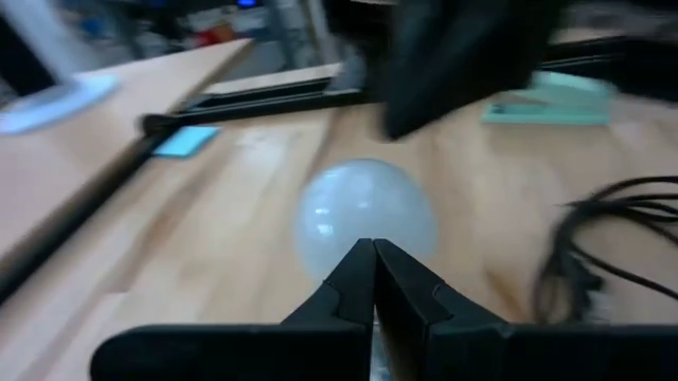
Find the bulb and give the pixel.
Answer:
[366, 215]

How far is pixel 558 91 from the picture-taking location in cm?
35.3

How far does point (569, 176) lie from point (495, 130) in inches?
3.99

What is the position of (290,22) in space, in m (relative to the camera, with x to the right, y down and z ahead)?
(-0.349, -1.163, 2.323)

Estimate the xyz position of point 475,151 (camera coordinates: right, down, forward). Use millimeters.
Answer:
(143, -45, 367)

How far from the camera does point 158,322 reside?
0.954 feet

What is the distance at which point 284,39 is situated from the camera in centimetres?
233.7

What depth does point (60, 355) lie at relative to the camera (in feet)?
0.94

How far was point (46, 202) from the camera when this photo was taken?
0.50m

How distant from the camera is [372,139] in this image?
43.3cm

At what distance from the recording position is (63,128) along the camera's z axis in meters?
0.74

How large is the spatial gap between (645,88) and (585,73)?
34.5 cm

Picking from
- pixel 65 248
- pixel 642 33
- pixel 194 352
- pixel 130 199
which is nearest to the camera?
pixel 194 352

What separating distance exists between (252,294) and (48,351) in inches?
7.30

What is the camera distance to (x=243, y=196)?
1.319 ft

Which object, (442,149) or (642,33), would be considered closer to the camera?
(642,33)

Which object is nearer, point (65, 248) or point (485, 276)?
point (485, 276)

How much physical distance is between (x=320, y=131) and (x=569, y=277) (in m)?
0.34
